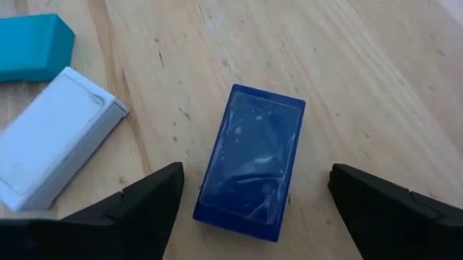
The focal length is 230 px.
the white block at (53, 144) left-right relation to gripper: left
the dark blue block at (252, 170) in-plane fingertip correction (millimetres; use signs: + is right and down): [-3, -8]
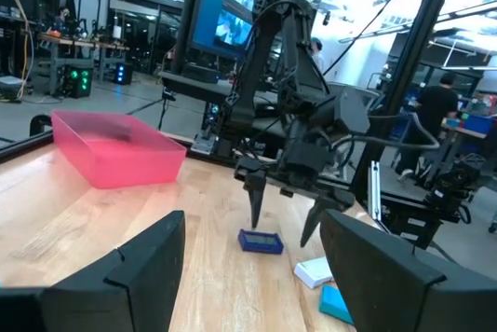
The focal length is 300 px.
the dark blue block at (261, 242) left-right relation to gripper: right
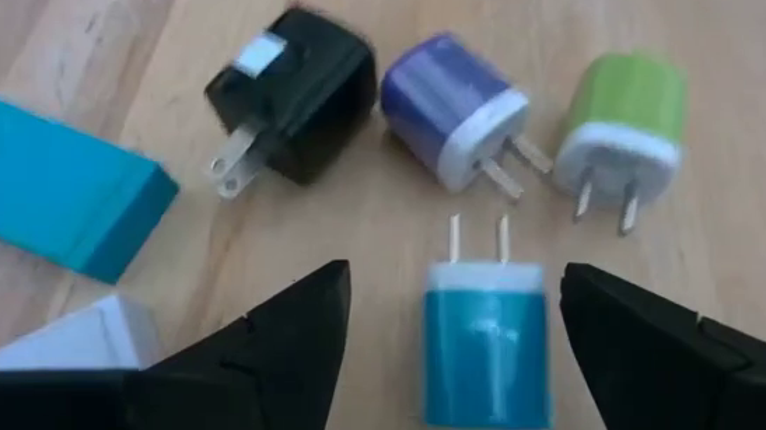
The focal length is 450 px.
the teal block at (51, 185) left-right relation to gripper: left
